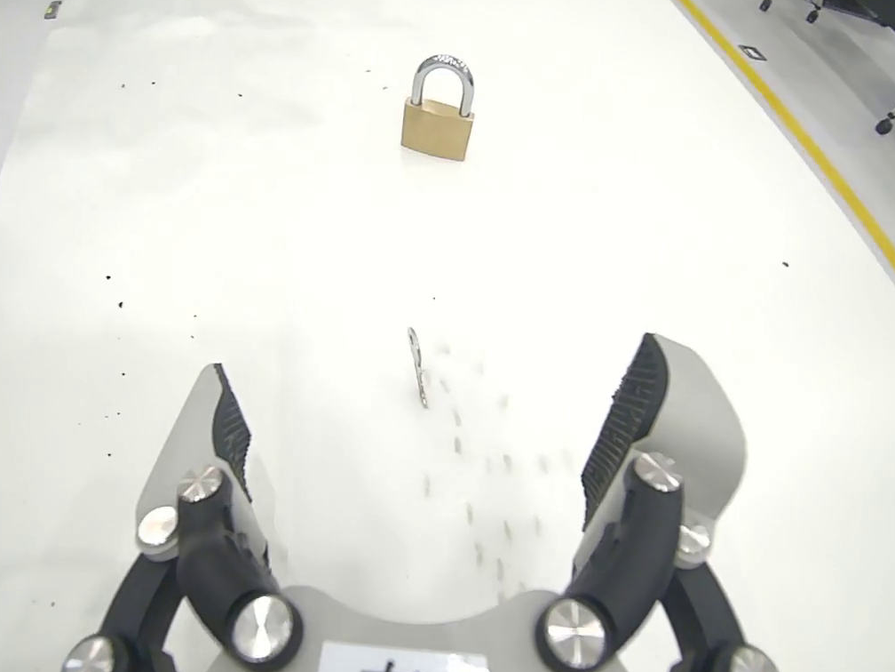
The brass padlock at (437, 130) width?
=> 1.5in
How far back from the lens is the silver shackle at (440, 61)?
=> 9.4in
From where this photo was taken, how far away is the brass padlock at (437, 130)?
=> 10.5in
